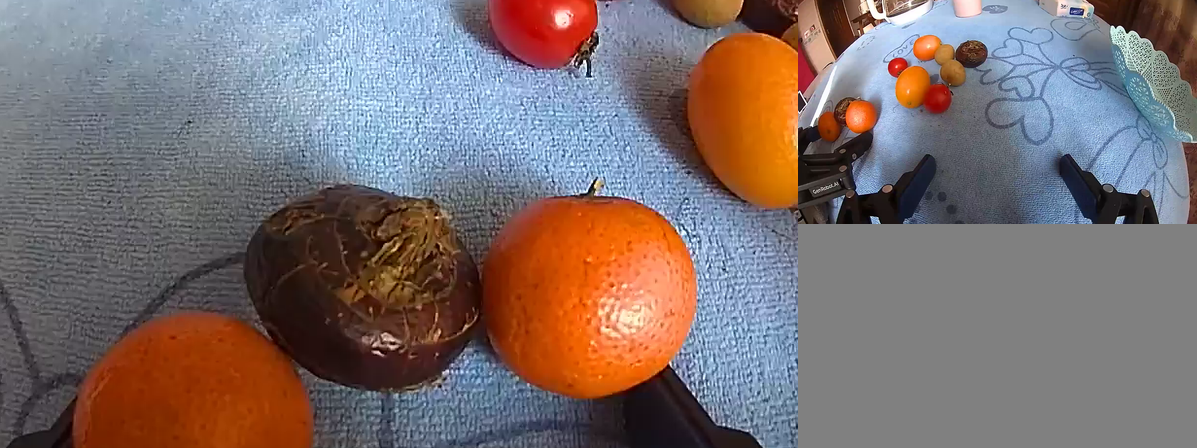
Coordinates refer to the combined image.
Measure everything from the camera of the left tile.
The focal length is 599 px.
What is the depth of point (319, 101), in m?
0.151
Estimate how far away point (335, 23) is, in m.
0.169
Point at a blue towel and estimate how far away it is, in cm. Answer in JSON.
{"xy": [153, 104], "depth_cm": 15.3}
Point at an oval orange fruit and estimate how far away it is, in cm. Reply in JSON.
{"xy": [759, 121], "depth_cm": 11.4}
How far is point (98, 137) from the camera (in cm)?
14.7
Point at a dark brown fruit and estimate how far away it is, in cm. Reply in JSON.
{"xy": [363, 285], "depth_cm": 9.2}
